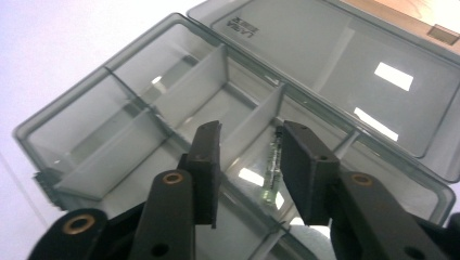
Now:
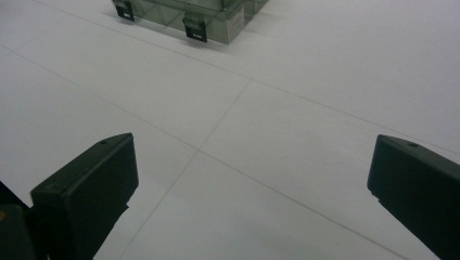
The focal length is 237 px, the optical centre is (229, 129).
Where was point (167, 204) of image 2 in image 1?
out of view
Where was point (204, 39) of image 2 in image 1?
out of view
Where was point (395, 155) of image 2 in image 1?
on the gripper
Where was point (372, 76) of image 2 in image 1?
out of view
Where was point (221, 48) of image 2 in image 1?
out of view
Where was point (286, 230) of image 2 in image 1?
out of view
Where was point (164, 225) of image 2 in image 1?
out of view
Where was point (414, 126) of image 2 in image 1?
out of view
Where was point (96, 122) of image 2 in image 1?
out of view
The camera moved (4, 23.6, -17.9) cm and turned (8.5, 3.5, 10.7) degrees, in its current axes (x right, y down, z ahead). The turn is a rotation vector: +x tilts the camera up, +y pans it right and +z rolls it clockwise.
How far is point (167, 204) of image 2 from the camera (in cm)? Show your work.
Same point in image 1: out of view, so can't triangulate
Depth ≈ 18.0 cm
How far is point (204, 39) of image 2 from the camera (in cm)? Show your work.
Same point in image 1: out of view, so can't triangulate
Depth ≈ 26.8 cm
